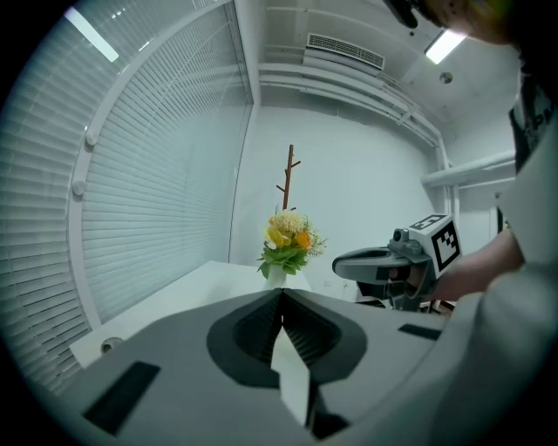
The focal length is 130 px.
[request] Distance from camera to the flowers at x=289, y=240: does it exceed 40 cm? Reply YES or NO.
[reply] NO.
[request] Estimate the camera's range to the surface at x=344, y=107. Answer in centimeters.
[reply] I'd say 154.7 cm.
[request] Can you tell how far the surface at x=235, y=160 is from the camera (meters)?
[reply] Estimated at 1.128 m.
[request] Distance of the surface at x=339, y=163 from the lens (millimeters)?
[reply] That's 1543 mm.
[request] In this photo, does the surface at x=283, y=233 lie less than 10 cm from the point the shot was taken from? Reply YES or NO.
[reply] NO.
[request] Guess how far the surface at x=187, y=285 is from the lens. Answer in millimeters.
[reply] Looks like 469 mm.
